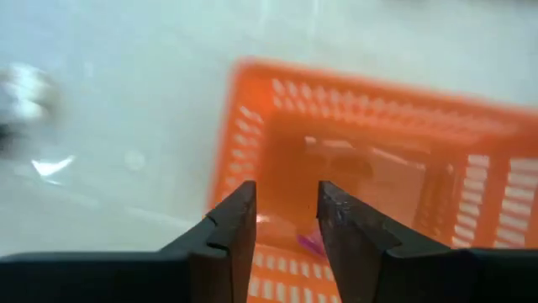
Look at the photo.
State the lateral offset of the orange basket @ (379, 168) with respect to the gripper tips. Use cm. Something like 6.0 cm right.
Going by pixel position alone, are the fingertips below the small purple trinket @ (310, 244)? No.
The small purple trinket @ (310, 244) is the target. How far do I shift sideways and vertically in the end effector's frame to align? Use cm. It's 1.6 cm right and 6.0 cm down in the gripper's frame.
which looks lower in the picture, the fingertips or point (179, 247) In the picture, point (179, 247) appears lower than the fingertips.
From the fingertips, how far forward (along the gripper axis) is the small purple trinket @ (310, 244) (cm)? Approximately 4.4 cm.
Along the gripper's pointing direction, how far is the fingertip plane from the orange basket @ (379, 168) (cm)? 6.1 cm ahead.
